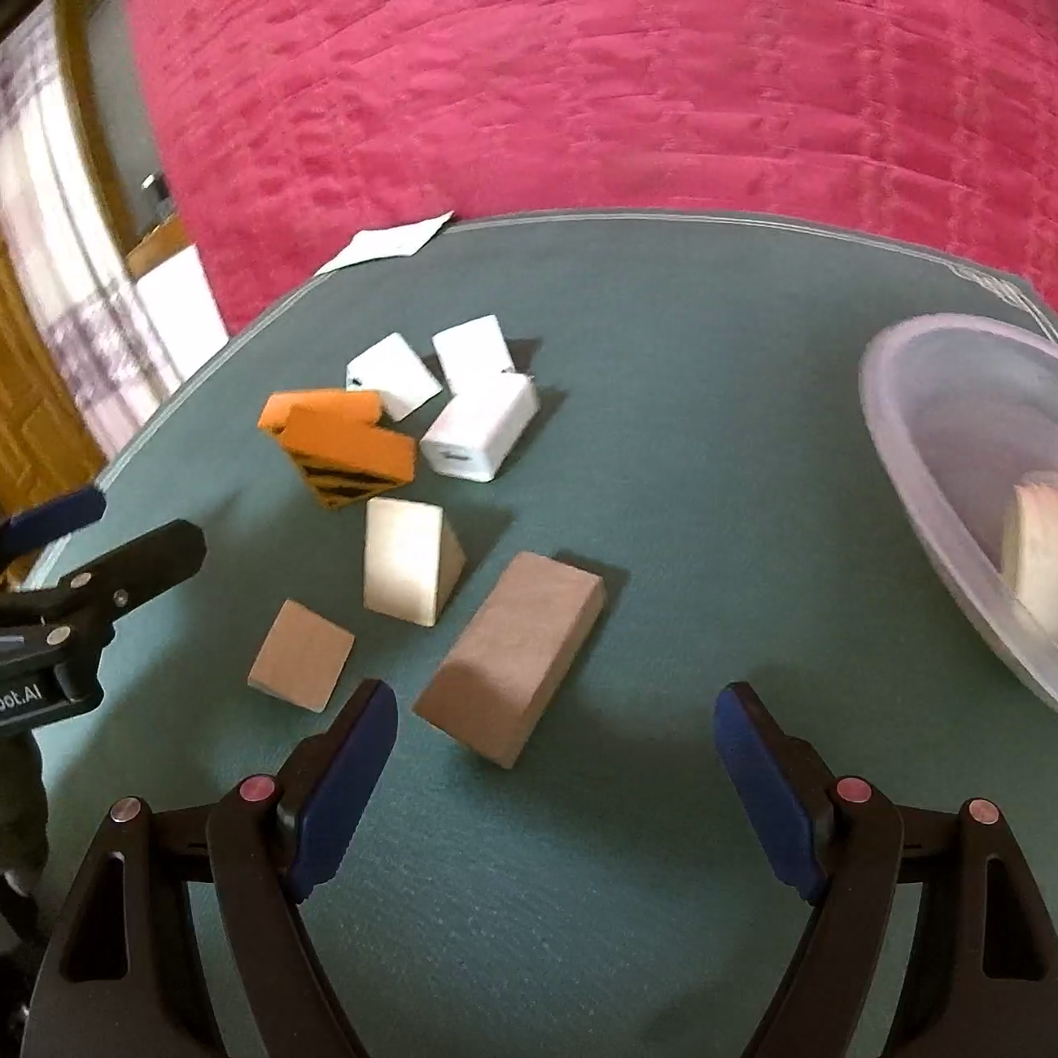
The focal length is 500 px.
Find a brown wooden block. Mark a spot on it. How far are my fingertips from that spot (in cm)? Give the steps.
Where the fingertips would meet: at (557, 689), depth ≈ 12.9 cm
Brown wooden block: at (515, 652), depth ≈ 13.2 cm
Ahead = object depth - fingertip depth = 13.2 - 12.9 = 0.3 cm
Right of the fingertips ≈ -1.1 cm
Down from the fingertips ≈ -1.0 cm
Straight-line distance = sqrt(ahead^2 + right^2 + down^2) = sqrt(0.3^2 + (-1.1)^2 + (-1.0)^2) = 1.5 cm
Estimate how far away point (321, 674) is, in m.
0.149
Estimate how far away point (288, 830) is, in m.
0.060
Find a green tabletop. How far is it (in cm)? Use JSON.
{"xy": [633, 343], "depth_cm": 24.3}
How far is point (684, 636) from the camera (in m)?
0.141
